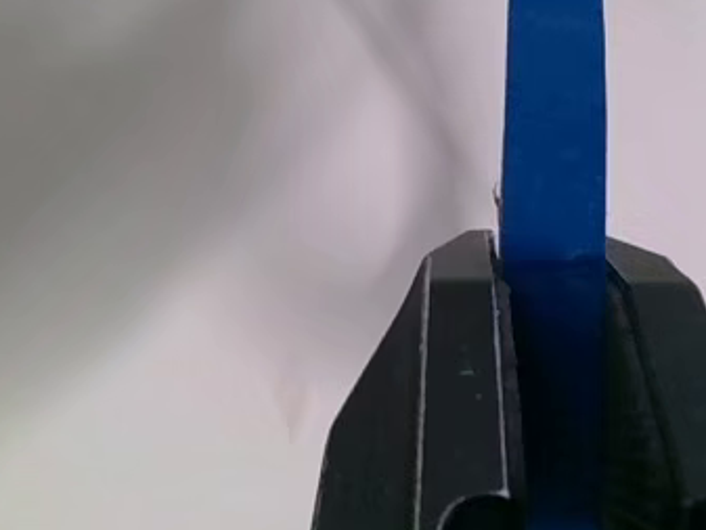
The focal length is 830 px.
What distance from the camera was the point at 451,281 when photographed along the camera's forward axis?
7.9cm

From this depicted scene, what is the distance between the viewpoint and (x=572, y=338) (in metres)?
0.076

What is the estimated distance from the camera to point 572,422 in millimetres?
76

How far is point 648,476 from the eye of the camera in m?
0.061

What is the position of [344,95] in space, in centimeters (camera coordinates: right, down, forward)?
(-0.2, -4.6, 22.1)

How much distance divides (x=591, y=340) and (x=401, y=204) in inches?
6.23

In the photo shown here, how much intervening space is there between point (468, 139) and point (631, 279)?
0.598 ft

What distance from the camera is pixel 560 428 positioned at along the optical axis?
0.076 metres

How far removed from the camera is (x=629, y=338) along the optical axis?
7.0 centimetres

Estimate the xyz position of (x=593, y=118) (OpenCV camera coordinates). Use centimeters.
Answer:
(2.4, -1.5, 8.1)

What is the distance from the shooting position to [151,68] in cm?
18.2

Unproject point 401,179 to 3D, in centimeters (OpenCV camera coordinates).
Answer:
(1.4, -2.5, 23.3)

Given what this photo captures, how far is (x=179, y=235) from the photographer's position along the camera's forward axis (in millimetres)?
182

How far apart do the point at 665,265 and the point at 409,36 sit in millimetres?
172

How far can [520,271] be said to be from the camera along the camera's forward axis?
0.078 m

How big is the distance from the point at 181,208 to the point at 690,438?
139 millimetres
